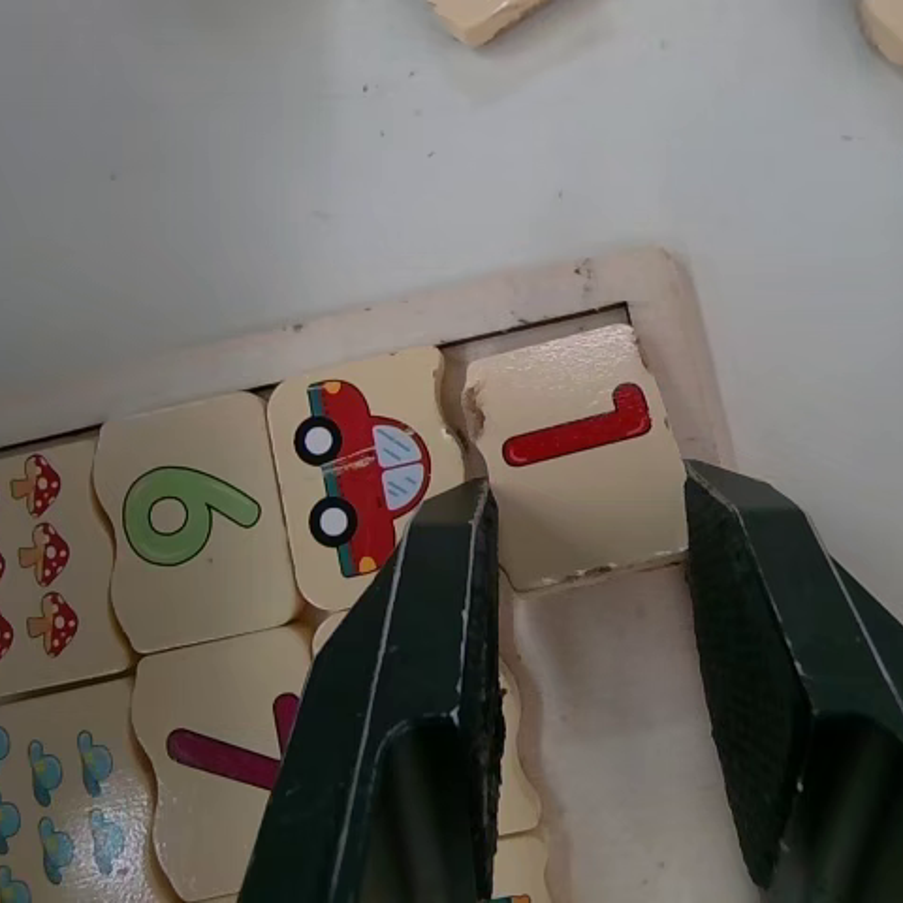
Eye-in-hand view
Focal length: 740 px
How wide does the hand have to open to take the tile at pixel (185, 478)? [mm] Return JSON.
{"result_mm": 26}
In this picture, how far from the camera is the puzzle board at pixel (565, 638)? [mm] Return JSON.
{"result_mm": 107}
How far from the camera would you say the tile at pixel (185, 478) is? [mm] Return JSON.
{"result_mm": 112}
